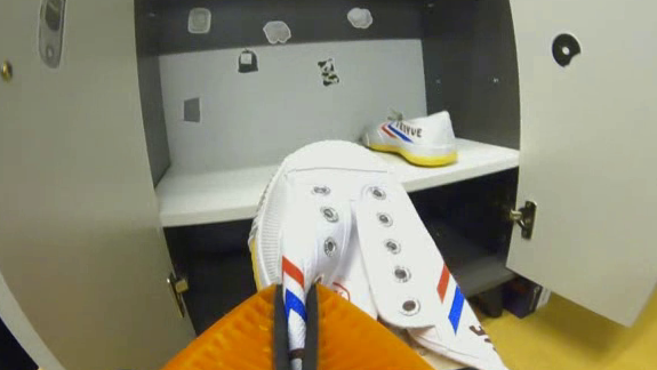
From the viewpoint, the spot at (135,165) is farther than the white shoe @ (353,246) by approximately 0.11 m.
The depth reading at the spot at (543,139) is 0.41 m.
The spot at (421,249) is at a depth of 0.16 m.
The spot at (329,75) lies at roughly 0.61 m from the camera.
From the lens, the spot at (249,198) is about 0.38 m away.
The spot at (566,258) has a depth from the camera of 0.39 m.
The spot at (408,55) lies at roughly 0.64 m from the camera.
